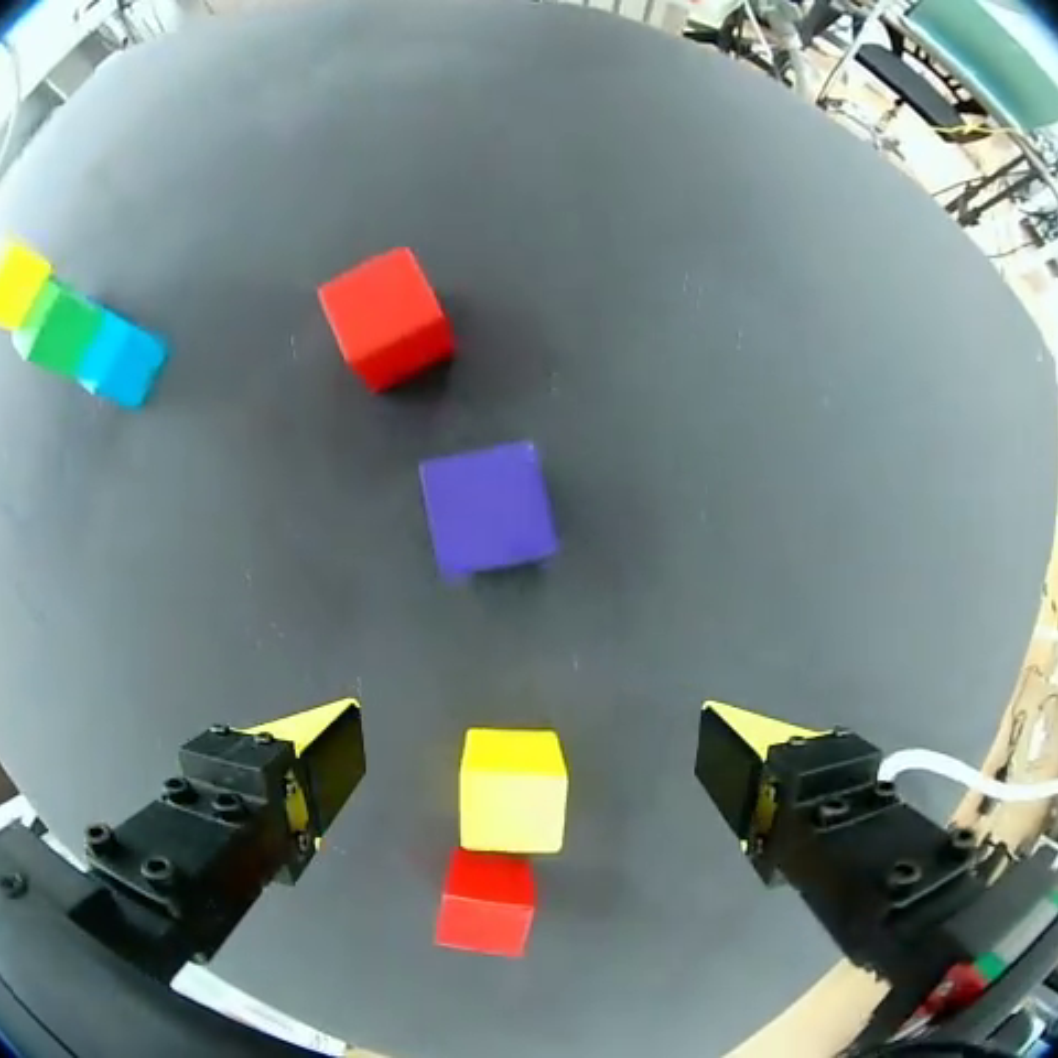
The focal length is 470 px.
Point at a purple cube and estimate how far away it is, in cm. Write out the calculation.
Location: (486, 497)
Opposite edges: (430, 522), (546, 497)
Span in pixels = √((546 − 430)² + (522 − 497)²) = 119 px
Physical span ≈ 3.0 cm
Depth = focal length × physical span / span in pixels = 470 × 3.0 / 119 = 11.8 cm
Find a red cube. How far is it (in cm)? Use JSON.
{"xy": [382, 309], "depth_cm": 11.8}
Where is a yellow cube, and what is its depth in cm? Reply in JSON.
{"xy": [514, 770], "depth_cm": 11.9}
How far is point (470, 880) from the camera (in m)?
0.128
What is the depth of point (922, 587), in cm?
15.2
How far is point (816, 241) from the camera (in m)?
0.150
